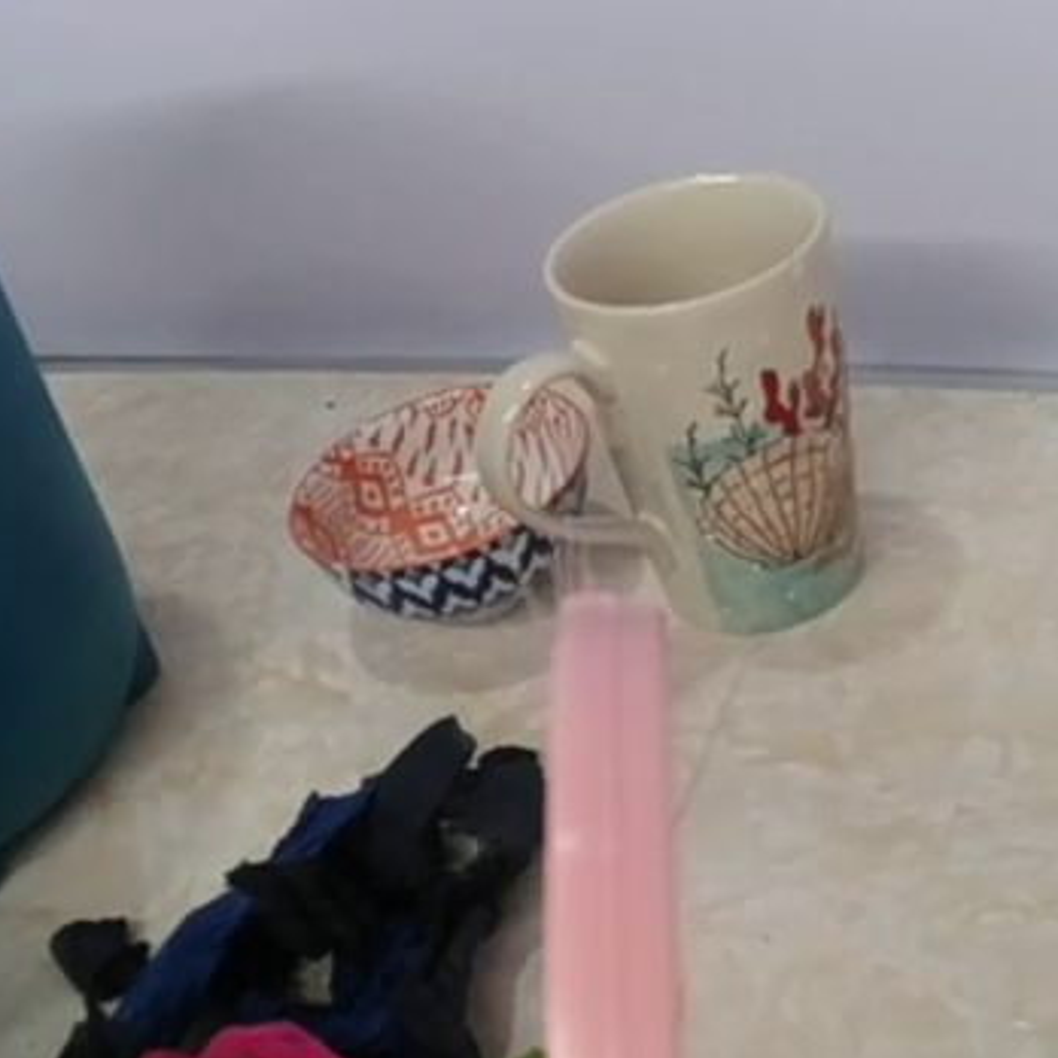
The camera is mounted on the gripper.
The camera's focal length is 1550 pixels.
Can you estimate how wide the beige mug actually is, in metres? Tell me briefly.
About 0.120 metres, judging by the image.

